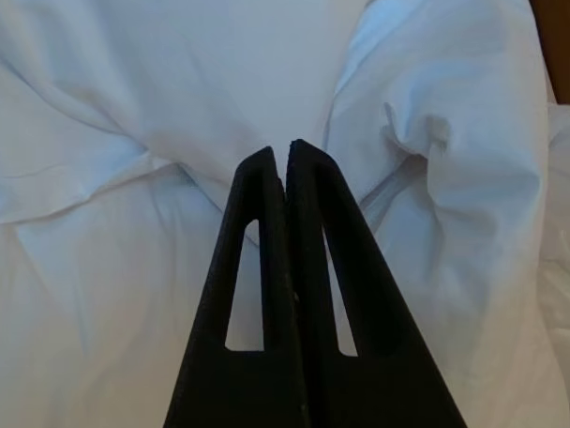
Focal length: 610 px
(1) The surface at [533, 202] or the surface at [179, 16]: which one is nearer the camera?
Solution: the surface at [179, 16]
(2) Work out how far the surface at [65, 84] is from the camera's viewpoint.
Solution: 24.1 centimetres
(3) Please estimate how far the surface at [533, 202] lies from the surface at [532, 210].
Solution: 0.4 centimetres
(4) What is the Euclidean distance between the surface at [179, 16] and the surface at [65, 84]?
Solution: 5.5 centimetres
